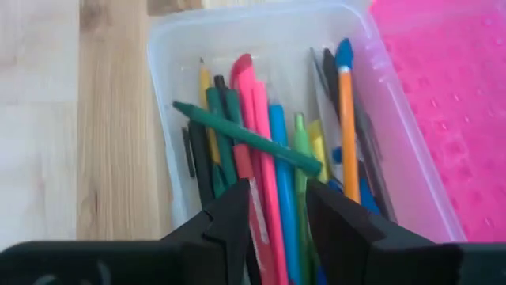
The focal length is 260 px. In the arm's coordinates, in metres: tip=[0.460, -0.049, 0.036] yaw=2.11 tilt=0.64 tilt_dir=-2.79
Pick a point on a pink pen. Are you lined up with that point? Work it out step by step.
Pink pen: at (273, 214)
Where the gripper would land, going straight down: (266, 194)
Error right in the picture ≈ 0.004 m
Error up in the picture ≈ -0.011 m
Picture right, in the arm's axes = (cos(yaw), sin(yaw)) = (cos(2.11), sin(2.11)) = (-0.513, 0.858)
Picture up, in the arm's axes = (-sin(yaw), cos(yaw)) = (-0.858, -0.513)
Move = error right · picture right + error up · picture up = 0.004 · (-0.513, 0.858) + (-0.011) · (-0.858, -0.513) = (0.007, 0.009) m
Target = tip + move = (0.460, -0.049) + (0.007, 0.009) = (0.467, -0.040) m
Distance to move = √(0.007² + 0.009²) = 0.011 m
Lined up (within 0.02 m)? 0.011 < 0.02, so yes
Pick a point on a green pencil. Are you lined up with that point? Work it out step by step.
Green pencil: at (303, 161)
Where the gripper would land, going straight down: (266, 194)
Error right in the picture ≈ 0.019 m
Error up in the picture ≈ 0.016 m
Picture right, in the arm's axes = (cos(yaw), sin(yaw)) = (cos(2.11), sin(2.11)) = (-0.513, 0.858)
Picture up, in the arm's axes = (-sin(yaw), cos(yaw)) = (-0.858, -0.513)
Move = error right · picture right + error up · picture up = 0.019 · (-0.513, 0.858) + 0.016 · (-0.858, -0.513) = (-0.023, 0.008) m
Target = tip + move = (0.460, -0.049) + (-0.023, 0.008) = (0.437, -0.041) m
Distance to move = √((-0.023)² + 0.008²) = 0.024 m
Lined up (within 0.02 m)? 0.024 ≥ 0.02, so no
